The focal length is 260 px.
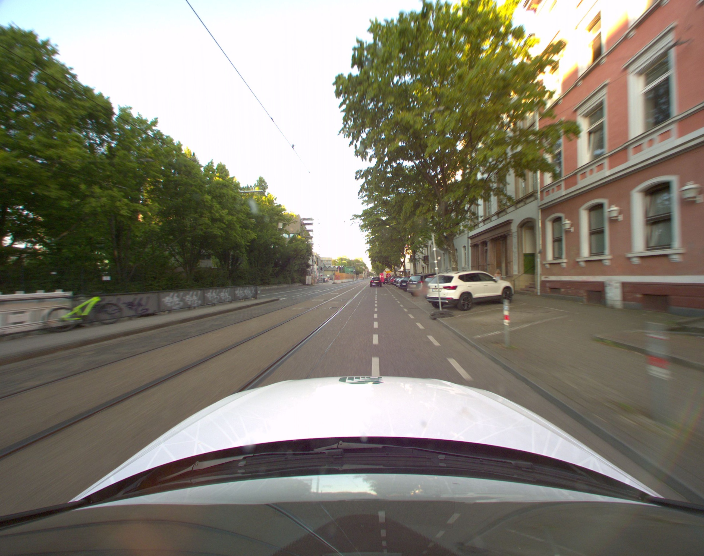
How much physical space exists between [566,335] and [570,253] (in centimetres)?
833

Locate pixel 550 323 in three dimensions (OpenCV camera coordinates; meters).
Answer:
(5.24, 1.25, 7.12)

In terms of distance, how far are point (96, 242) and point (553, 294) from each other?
43852mm

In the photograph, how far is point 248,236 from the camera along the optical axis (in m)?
25.4

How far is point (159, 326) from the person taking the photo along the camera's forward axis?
8.36 metres

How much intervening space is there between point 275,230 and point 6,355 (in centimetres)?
3406

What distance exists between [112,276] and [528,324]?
81.5 ft

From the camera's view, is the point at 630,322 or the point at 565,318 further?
the point at 565,318

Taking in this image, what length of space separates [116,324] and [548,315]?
524 inches

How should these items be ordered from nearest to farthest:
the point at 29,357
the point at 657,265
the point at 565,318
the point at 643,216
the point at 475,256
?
the point at 29,357 → the point at 565,318 → the point at 657,265 → the point at 643,216 → the point at 475,256

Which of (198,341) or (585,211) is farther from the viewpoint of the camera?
(585,211)

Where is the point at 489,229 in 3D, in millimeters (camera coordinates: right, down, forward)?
(10073, -3530, 20027)

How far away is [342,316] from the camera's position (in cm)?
982

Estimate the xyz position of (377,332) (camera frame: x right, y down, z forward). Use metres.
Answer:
(0.55, 1.48, 7.10)

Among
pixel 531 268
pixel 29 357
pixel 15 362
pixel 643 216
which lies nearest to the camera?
pixel 15 362

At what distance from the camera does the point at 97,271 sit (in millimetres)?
18694

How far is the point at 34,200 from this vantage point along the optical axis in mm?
13613

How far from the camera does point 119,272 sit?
1925 cm

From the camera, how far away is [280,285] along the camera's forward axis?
139ft

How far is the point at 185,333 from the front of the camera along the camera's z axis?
281 inches

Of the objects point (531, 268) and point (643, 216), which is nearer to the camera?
point (643, 216)

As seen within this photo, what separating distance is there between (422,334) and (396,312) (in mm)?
3875

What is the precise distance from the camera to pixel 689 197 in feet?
23.8
